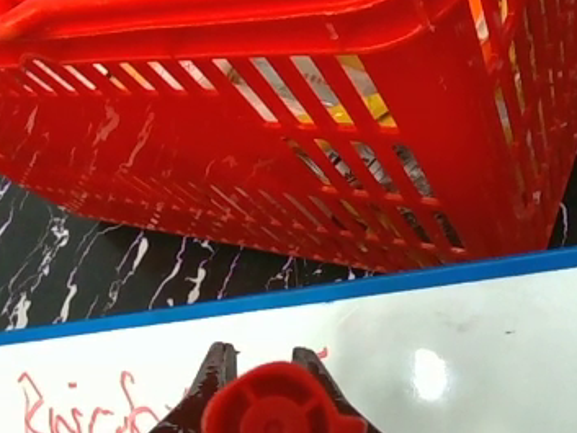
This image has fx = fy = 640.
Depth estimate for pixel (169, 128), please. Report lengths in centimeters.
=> 26.7 centimeters
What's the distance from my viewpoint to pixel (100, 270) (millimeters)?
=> 502 millimeters
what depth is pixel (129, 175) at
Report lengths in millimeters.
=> 357 millimeters
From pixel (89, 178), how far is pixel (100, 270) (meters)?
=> 0.126 meters
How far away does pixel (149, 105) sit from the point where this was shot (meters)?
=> 0.252 meters
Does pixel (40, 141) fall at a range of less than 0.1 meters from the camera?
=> No
